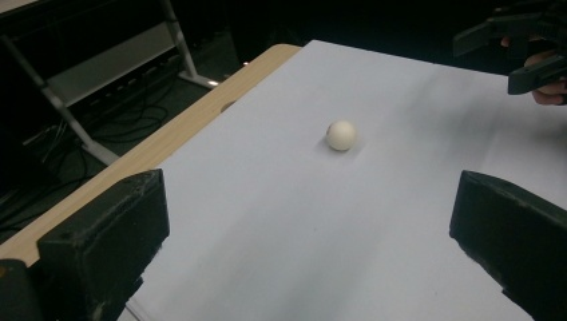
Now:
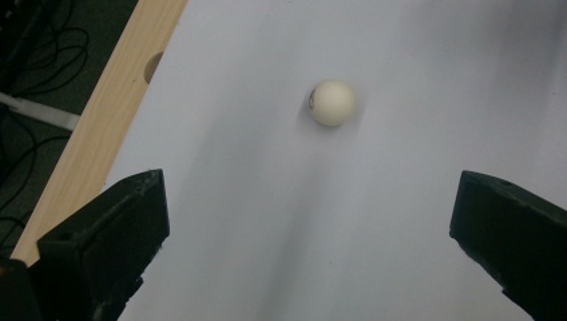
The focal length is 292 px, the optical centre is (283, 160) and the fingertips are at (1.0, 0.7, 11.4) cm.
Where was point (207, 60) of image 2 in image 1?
[265, 107]
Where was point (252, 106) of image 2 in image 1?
[287, 133]
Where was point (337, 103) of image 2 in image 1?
[345, 133]
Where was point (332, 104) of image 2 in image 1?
[342, 132]
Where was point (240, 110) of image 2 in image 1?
[277, 134]
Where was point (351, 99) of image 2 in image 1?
[355, 134]
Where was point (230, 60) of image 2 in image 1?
[280, 109]
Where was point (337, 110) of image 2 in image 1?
[345, 137]
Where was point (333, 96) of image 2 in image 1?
[343, 128]
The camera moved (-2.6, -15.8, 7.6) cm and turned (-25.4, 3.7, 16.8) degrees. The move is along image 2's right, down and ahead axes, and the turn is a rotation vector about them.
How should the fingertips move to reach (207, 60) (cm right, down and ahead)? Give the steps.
Match in image 1: (265, 107)
Lens distortion: small
Without the rotation = (265, 107) rotated by (25.4, -3.7, -16.8) degrees = (201, -36)
Shift in y = -36 − 60 = -96 px
Pixels from centre = -36 − 160 = -196 px
Depth = (focal length × move down − pixels from centre × move ahead) ÷ shift = (292 × (-15.8) − (-196) × 7.6) ÷ (-96) = (-4613.6 − (-1489.6)) ÷ (-96) = -3124 ÷ (-96) = 32.5 cm
Right of the camera = (x − centre x) × depth ÷ focal length = (207 − 283) × 32.5 ÷ 292 = -8.5 cm
Down from the camera = (y − centre y) × depth ÷ focal length = (60 − 160) × 32.5 ÷ 292 = -11.1 cm
From the fingertips = (right, down, depth) − fingertips = (-8.5, -11.1, 32.5) − (1.0, 0.7, 11.4) = (-9.5, -11.8, 21.1) cm
Between the fingers? no
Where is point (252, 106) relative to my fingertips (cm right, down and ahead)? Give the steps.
Match in image 1: (287, 133)
Lens distortion: small
Without the rotation = (287, 133) rotated by (25.4, -3.7, -16.8) degrees = (237, -8)
Shift in y = -8 − 106 = -114 px
Pixels from centre = -8 − 160 = -168 px
Depth = (focal length × move down − pixels from centre × move ahead) ÷ shift = (292 × (-15.8) − (-168) × 7.6) ÷ (-114) = (-4613.6 − (-1276.8)) ÷ (-114) = -3336.8 ÷ (-114) = 29.3 cm
Right of the camera = (x − centre x) × depth ÷ focal length = (252 − 283) × 29.3 ÷ 292 = -3.1 cm
Down from the camera = (y − centre y) × depth ÷ focal length = (106 − 160) × 29.3 ÷ 292 = -5.4 cm
From the fingertips = (right, down, depth) − fingertips = (-3.1, -5.4, 29.3) − (1.0, 0.7, 11.4) = (-4.1, -6.1, 17.9) cm
Between the fingers? no
